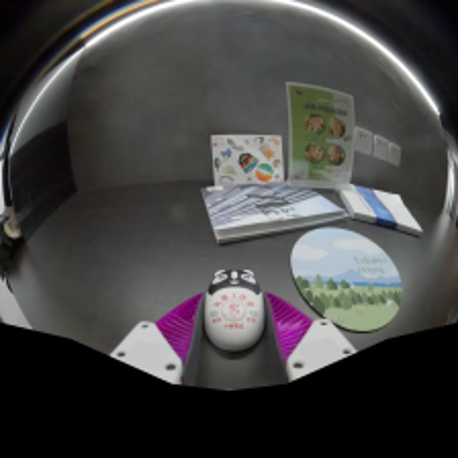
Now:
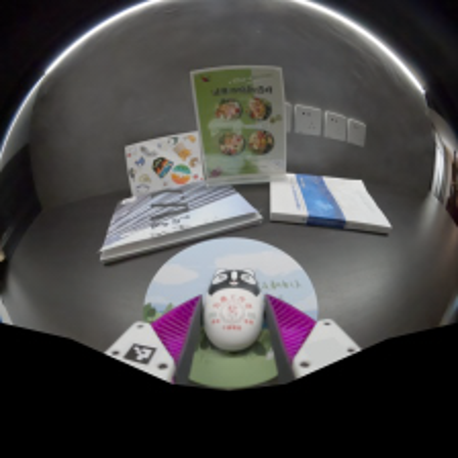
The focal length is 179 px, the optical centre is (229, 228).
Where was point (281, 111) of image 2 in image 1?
[351, 132]
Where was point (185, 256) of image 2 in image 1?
[306, 239]
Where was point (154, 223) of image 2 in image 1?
[263, 211]
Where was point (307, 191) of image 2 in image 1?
[368, 199]
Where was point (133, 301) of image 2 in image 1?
[276, 277]
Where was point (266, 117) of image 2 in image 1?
[341, 135]
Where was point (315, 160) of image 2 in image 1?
[366, 175]
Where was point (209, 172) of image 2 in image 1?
[293, 174]
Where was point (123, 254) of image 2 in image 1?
[242, 235]
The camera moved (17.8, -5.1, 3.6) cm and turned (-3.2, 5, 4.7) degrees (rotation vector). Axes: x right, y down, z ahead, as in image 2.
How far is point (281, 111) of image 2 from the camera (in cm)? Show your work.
Same point in image 1: (351, 132)
Lens distortion: too large to triangulate
Depth by eye ≈ 34.8 cm
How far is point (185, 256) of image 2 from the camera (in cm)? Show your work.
Same point in image 1: (306, 239)
Lens distortion: too large to triangulate
Depth by eye ≈ 27.0 cm
